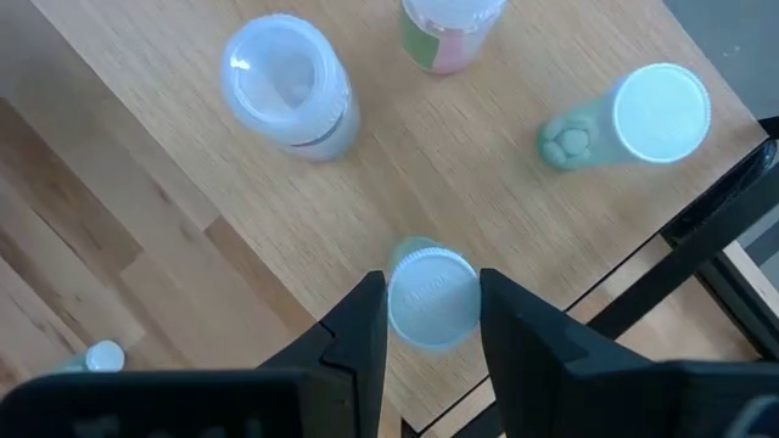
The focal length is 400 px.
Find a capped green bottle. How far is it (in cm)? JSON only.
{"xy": [633, 119], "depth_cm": 10.3}
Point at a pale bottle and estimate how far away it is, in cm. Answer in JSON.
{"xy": [289, 84], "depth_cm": 9.5}
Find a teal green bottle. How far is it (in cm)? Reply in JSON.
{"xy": [431, 296], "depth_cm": 10.6}
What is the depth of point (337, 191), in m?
0.163
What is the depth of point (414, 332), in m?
0.106
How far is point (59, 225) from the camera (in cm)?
30.5
